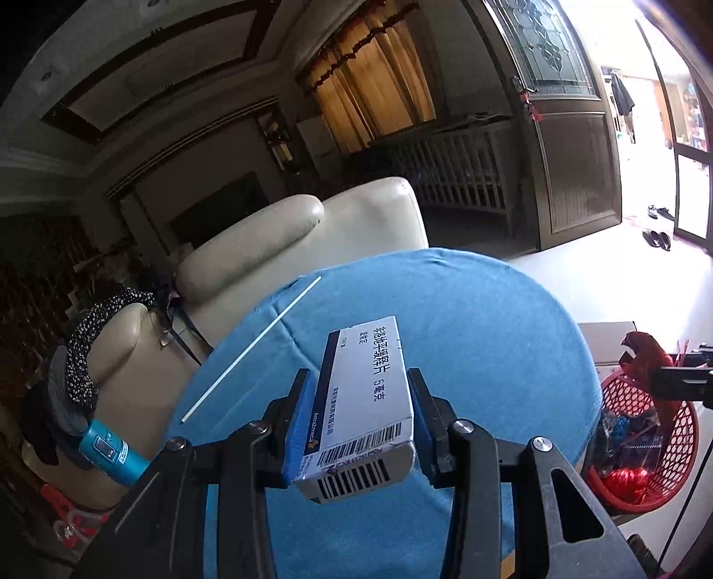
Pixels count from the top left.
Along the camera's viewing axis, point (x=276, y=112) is 374.8 centimetres out.
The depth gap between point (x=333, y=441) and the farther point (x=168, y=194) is 331.9 centimetres.
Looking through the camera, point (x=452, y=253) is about 65.4 centimetres away.
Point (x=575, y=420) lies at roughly 22.6 centimetres from the camera.
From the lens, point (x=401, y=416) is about 8.5 centimetres away.
